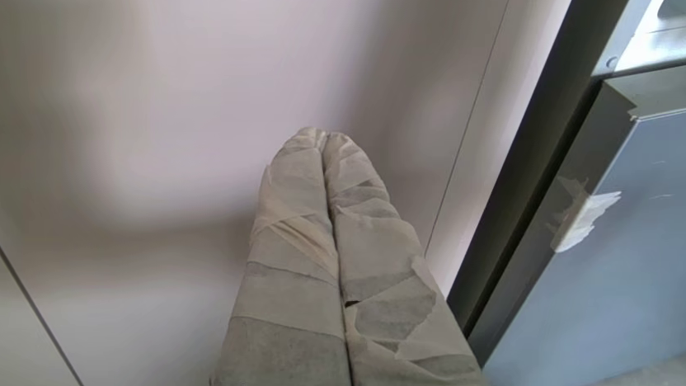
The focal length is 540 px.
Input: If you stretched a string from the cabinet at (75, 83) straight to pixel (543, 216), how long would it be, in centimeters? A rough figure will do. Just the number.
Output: 52
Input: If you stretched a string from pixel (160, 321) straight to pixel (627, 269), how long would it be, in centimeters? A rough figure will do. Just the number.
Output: 60
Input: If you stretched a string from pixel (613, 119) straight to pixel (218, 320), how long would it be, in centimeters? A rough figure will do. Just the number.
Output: 49
